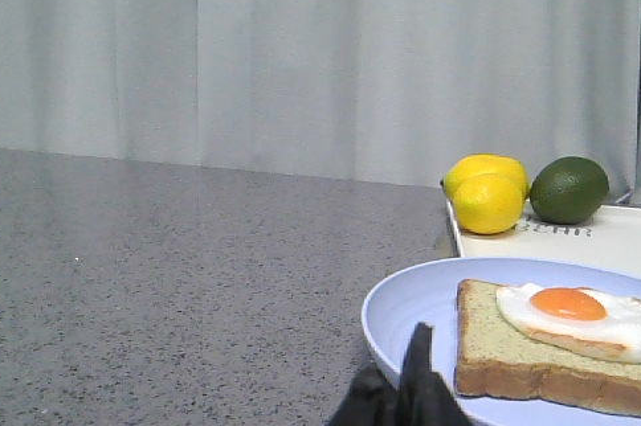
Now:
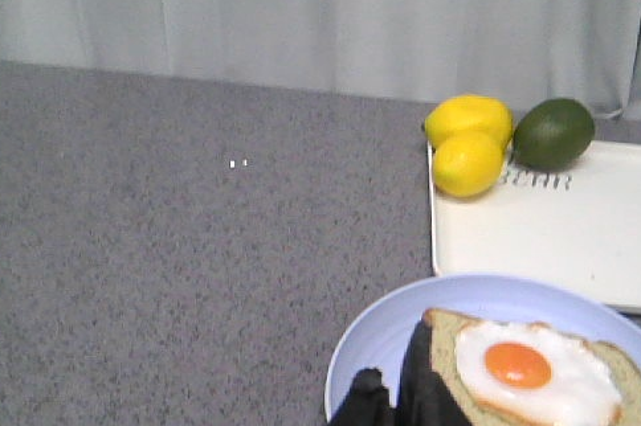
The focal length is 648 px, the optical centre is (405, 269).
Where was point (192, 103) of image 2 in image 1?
[218, 180]
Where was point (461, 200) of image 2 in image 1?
[484, 236]
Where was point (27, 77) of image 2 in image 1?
[61, 161]
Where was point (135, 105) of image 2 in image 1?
[164, 178]
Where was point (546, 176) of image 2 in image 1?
[566, 228]
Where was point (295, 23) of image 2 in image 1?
[319, 114]
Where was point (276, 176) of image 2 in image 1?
[299, 219]
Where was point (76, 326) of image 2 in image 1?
[88, 298]
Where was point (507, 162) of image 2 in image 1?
[526, 218]
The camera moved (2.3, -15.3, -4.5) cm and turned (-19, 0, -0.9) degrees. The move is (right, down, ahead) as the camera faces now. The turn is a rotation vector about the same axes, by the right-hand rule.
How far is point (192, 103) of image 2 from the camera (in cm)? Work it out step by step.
Match in image 1: (218, 180)
Lens distortion: small
Corrected for the turn = (218, 180) rotated by (19, 0, 0.9) degrees = (201, -62)
Parallax in y = -62 - 103 = -165 px
Pixels from centre = -62 - 269 = -331 px
Depth = (focal length * move down - pixels from centre * move ahead) / parallax = (648 * (-15.3) - (-331) * (-4.5)) / (-165) = (-9914.4 - 1489.5) / (-165) = -11403.9 / (-165) = 69.1 cm
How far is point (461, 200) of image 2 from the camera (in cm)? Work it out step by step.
Match in image 1: (484, 236)
Lens distortion: small
Corrected for the turn = (484, 236) rotated by (19, 0, 0.9) degrees = (492, 10)
Parallax in y = 10 - 200 = -190 px
Pixels from centre = 10 - 269 = -259 px
Depth = (focal length * move down - pixels from centre * move ahead) / parallax = (648 * (-15.3) - (-259) * (-4.5)) / (-190) = (-9914.4 - 1165.5) / (-190) = -11079.9 / (-190) = 58.3 cm
